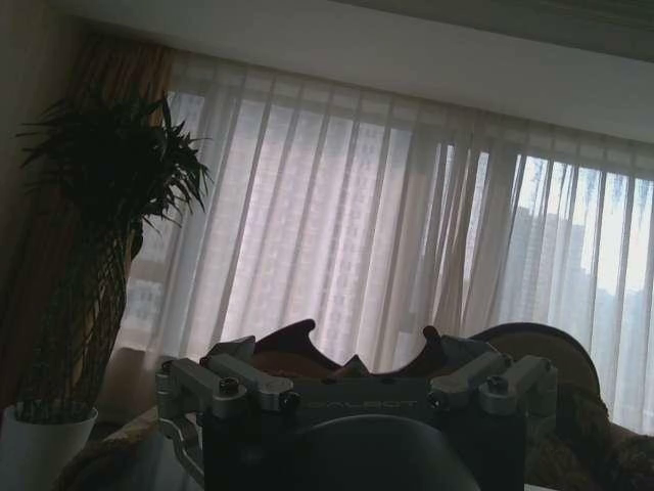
Q: Relative to the camera, is point (550, 464) nearer than point (515, 186)? Return a boolean.
A: true
Q: How far away does point (530, 44) sit from the point where this was shot (m)?
A: around 1.68 m
Q: quick check: point (278, 363) or point (557, 251) closer to cam?
A: point (278, 363)
Q: How far is point (296, 71) from me, looking through this camera (m)?
A: around 2.35 m
Q: Give the 3D distance separating point (515, 186) and point (296, 71). Use m.
A: around 1.52 m
